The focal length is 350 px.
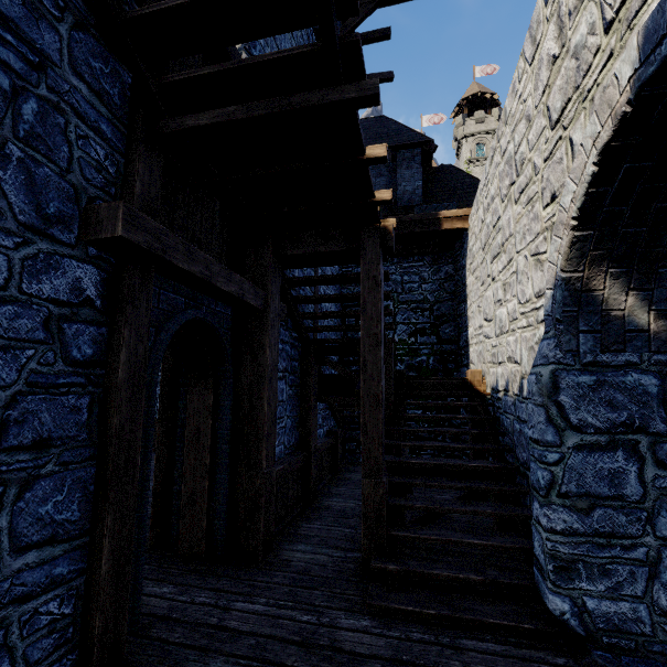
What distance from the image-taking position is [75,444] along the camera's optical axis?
2.28 meters

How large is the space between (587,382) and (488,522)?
3.47m

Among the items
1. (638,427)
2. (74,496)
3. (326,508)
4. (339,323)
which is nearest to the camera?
(74,496)

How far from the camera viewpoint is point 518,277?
4466 mm

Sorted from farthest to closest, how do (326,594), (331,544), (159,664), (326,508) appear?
(326,508), (331,544), (326,594), (159,664)

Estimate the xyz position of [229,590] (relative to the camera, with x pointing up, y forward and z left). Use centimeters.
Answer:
(-259, 348, 104)

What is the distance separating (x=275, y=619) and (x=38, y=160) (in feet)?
12.7

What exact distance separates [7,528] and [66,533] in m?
0.39

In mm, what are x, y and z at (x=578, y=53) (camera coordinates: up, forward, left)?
(2177, 2815, -1908)

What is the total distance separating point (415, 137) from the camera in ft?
48.9

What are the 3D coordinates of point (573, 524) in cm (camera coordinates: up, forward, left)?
(-154, 284, -194)

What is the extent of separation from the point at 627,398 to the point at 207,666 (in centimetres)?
383

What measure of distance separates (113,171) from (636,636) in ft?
17.3

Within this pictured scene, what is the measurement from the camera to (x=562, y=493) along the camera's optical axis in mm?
2898

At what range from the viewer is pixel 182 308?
11.8ft

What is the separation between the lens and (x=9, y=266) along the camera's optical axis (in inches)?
76.5

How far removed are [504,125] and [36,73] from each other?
17.3 ft

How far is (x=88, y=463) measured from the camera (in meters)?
2.36

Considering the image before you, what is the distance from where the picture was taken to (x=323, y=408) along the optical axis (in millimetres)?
8173

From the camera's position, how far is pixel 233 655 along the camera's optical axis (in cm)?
264

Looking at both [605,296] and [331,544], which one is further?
[331,544]

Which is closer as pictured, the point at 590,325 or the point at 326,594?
the point at 590,325

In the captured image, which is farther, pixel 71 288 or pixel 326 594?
pixel 326 594
